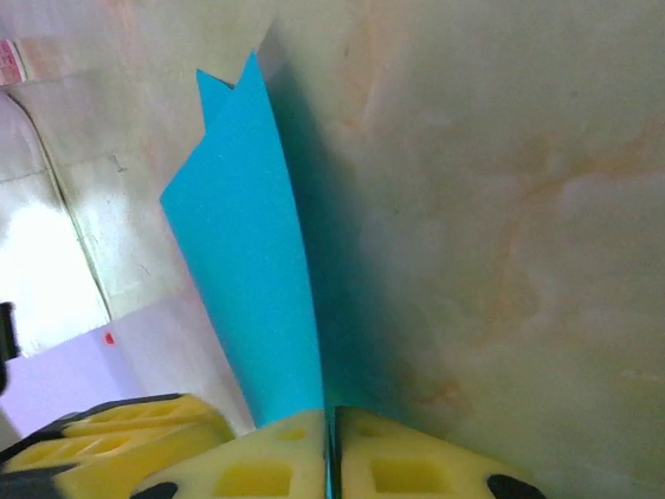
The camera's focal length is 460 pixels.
**Quick one: how much further out is the spot at (303, 215) than the spot at (618, 180) in m? Reply in plain English.**
The spot at (303, 215) is farther from the camera than the spot at (618, 180) by 0.048 m.

**Tell me the distance between the camera and the sheet at (251, 238). Use m. Reply in plain English.**
The sheet at (251, 238) appears at a camera distance of 0.108 m.

**What's the distance to the spot at (296, 312) from the camera position in m? Reply in plain English.**
The estimated depth of the spot at (296, 312) from the camera is 0.104 m.

**Which of these two is further from the camera: the spot at (147, 79), the spot at (134, 264)? Reply in plain English.**
Of the two, the spot at (147, 79) and the spot at (134, 264), the farther is the spot at (134, 264).

**Distance of the spot at (450, 480) from the lens in m? Reply in plain English.**
From the lens, the spot at (450, 480) is about 0.065 m away.

**what is distance between the sheet at (251, 238) and the spot at (296, 312)
Use m. Reply in plain English.**
Taking depth into account, the sheet at (251, 238) and the spot at (296, 312) are 0.021 m apart.

**camera to the spot at (257, 229) distance pls
Use m. Reply in plain English.**
The camera sees the spot at (257, 229) at a depth of 0.104 m.

**Measure the straight-line distance from the spot at (147, 79) to the spot at (303, 215). Use m. Reply in plain English.**
The direct distance between the spot at (147, 79) and the spot at (303, 215) works out to 0.077 m.

